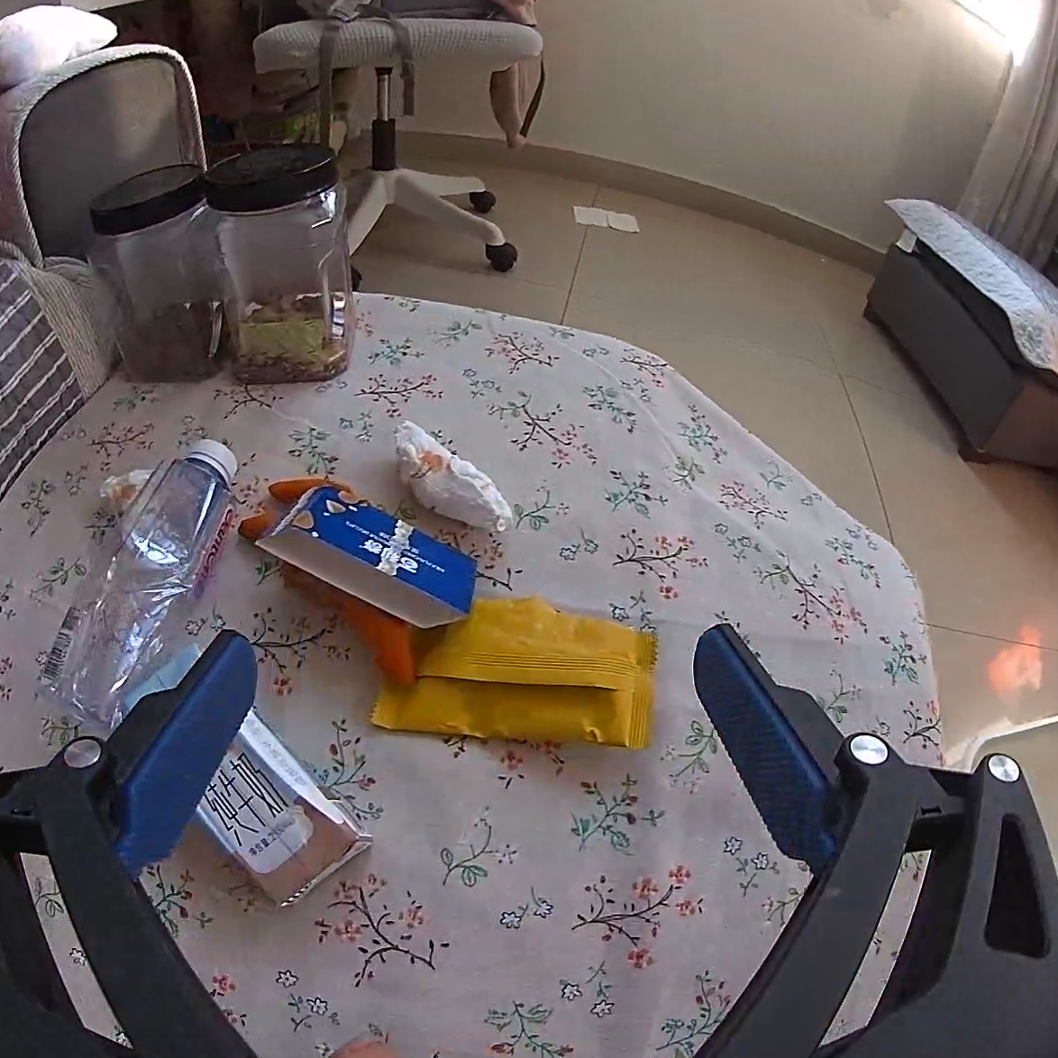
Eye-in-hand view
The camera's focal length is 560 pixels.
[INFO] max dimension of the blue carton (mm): 96
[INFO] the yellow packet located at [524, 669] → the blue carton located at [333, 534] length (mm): 107
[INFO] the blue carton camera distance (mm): 249
